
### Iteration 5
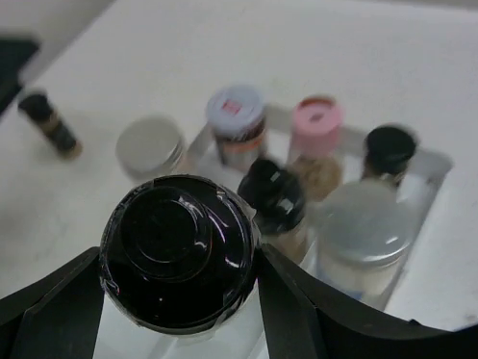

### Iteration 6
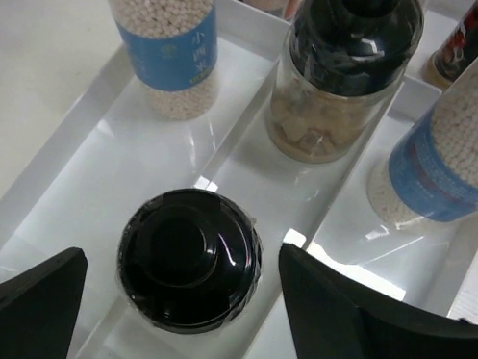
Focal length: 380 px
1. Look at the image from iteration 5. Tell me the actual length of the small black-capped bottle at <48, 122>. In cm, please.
Approximately 10.7 cm.
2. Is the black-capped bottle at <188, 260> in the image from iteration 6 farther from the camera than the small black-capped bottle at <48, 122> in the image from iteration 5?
No.
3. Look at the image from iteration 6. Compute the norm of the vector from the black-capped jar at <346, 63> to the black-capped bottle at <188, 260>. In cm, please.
Approximately 12.1 cm.
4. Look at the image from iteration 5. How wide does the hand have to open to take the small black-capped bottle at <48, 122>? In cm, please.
Approximately 3.2 cm.
